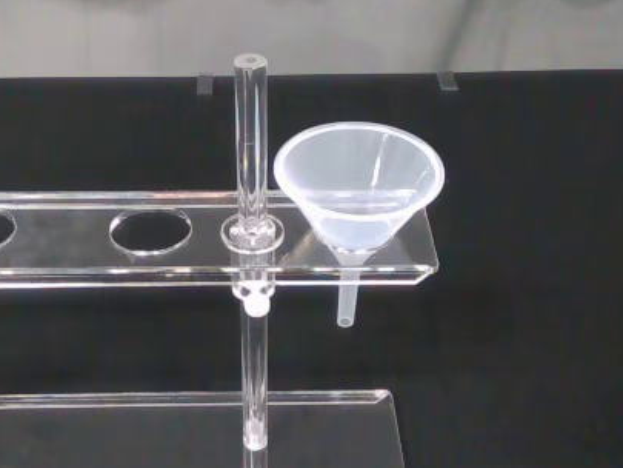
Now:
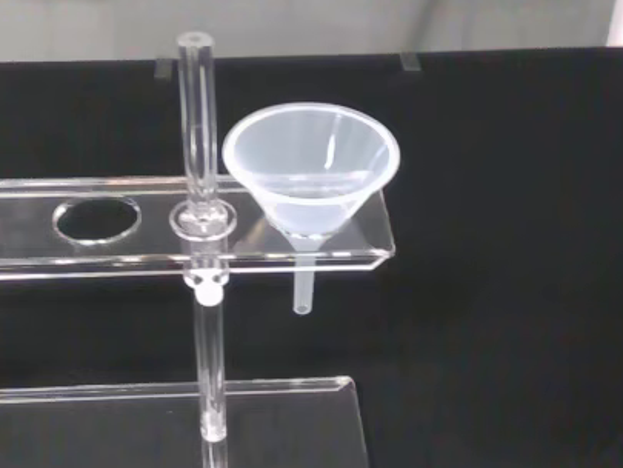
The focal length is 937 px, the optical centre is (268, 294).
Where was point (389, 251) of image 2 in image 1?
[433, 267]
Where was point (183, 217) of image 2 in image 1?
[234, 231]
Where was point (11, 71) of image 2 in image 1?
[59, 86]
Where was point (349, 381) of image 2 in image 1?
[388, 394]
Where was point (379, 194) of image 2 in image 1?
[423, 212]
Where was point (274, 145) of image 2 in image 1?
[323, 163]
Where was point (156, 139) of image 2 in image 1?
[198, 154]
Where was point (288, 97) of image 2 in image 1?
[334, 116]
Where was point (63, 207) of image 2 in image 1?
[118, 218]
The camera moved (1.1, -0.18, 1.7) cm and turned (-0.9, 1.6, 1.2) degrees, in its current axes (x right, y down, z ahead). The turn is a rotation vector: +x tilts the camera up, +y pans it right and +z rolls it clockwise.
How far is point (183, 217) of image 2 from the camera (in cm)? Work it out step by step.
In image 1: (234, 231)
Lens distortion: small
Without the rotation = (234, 231) rotated by (0.9, -1.6, -1.2) degrees = (206, 217)
Shift in x = 206 - 183 = 23 px
Pixels from centre = 206 - 268 = -62 px
Depth = (focal length × move right - pixels from centre × move ahead) / shift = (937 × 1.1 - (-62) × 1.7) / 23 = (1030.7 - (-105.4)) / 23 = 1136.1 / 23 = 49.4 cm
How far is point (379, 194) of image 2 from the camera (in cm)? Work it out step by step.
In image 1: (423, 212)
Lens distortion: small
Without the rotation = (423, 212) rotated by (0.9, -1.6, -1.2) degrees = (395, 195)
Shift in x = 395 - 379 = 16 px
Pixels from centre = 395 - 268 = 127 px
Depth = (focal length × move right - pixels from centre × move ahead) / shift = (937 × 1.1 - 127 × 1.7) / 16 = (1030.7 - 215.9) / 16 = 814.8 / 16 = 50.9 cm
